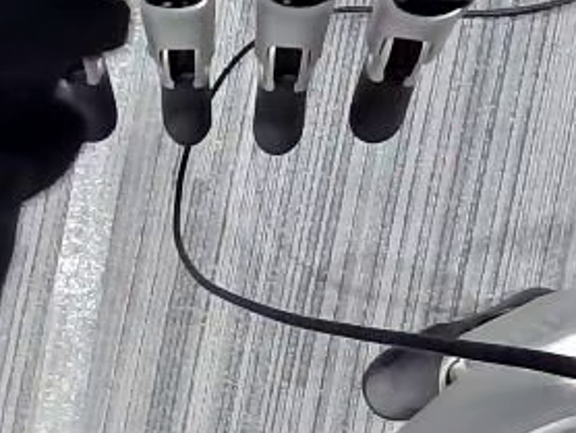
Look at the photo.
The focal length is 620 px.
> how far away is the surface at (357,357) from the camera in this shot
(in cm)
Its depth is about 58.4 centimeters.
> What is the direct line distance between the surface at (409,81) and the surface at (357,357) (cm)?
approx 44.4 centimeters
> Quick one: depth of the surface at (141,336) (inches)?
Roughly 24.3 inches from the viewpoint.
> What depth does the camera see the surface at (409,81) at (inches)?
The surface at (409,81) sits about 6.8 inches away.
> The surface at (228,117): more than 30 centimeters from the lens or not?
Yep.
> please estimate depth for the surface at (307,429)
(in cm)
Roughly 57.9 centimeters from the viewpoint.
